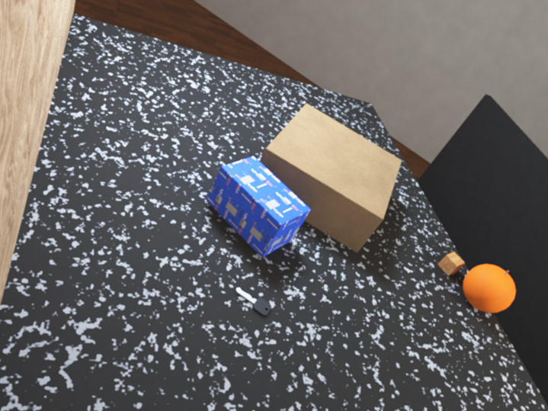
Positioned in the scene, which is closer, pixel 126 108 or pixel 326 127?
pixel 126 108

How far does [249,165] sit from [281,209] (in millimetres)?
94

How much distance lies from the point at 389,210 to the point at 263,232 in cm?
35.3

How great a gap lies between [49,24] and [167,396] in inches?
16.04

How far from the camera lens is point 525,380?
73.1 cm

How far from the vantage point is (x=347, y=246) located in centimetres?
79.1

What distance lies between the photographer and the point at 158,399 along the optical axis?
48.5 cm

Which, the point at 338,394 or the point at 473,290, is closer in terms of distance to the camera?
the point at 338,394

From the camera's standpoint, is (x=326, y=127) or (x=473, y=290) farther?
(x=326, y=127)

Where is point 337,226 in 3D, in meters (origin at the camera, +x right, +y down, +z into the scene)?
(0.104, 0.035, 0.778)

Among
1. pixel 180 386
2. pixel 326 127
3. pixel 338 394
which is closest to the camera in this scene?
pixel 180 386

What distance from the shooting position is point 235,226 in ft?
2.321

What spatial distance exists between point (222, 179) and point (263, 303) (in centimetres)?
19.1

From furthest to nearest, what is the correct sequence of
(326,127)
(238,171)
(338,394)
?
(326,127)
(238,171)
(338,394)

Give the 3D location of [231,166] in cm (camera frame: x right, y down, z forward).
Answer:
(-6.3, -5.7, 69.9)

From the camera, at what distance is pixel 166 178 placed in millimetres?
733

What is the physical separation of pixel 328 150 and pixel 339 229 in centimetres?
14.3

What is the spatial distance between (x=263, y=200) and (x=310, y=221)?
0.145m

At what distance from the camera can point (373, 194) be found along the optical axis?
2.560ft

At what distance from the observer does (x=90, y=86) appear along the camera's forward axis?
824mm

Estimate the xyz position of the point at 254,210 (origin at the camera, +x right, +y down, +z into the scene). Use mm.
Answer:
(-28, 7, 673)

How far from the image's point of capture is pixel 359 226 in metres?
0.762

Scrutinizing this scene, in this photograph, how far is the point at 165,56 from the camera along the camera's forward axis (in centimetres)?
100.8
